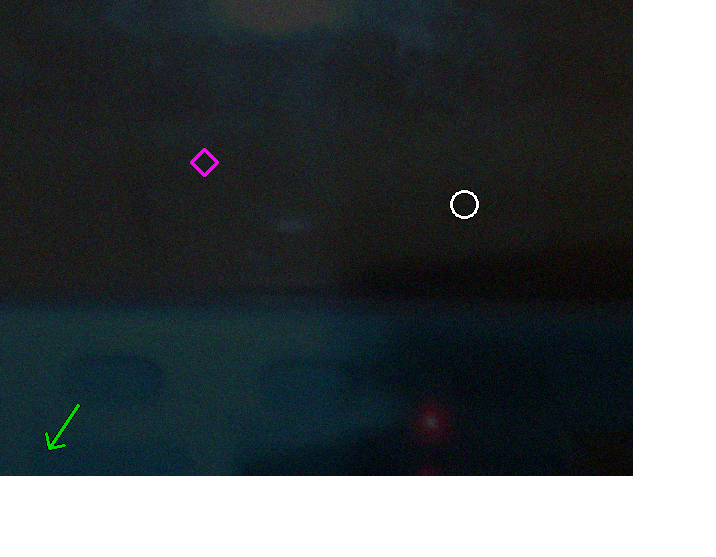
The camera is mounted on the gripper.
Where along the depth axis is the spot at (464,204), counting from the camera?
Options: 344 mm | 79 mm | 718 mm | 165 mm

344 mm

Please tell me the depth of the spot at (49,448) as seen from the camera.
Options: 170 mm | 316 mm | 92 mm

316 mm

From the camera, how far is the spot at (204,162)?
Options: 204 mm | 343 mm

343 mm

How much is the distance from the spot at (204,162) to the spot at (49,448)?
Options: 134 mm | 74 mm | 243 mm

74 mm

